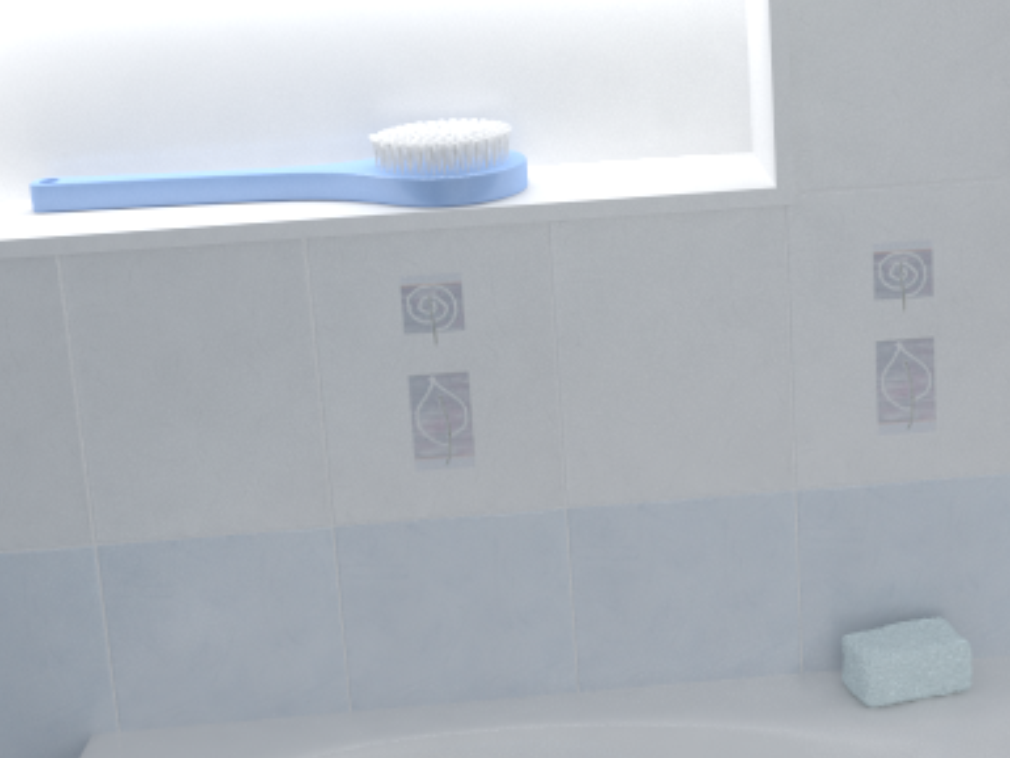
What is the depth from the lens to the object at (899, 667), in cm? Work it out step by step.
Opposite edges: (841, 673), (971, 649)
Real size across the line of sight ≈ 14.5 cm
Size in pixels = √((971 - 841)² + (673 - 649)²) = 132 px
Focal length ≈ 2330 px
Depth = focal length · real size / size in pixels = 2330 · 14.5 / 132 = 255.9 cm
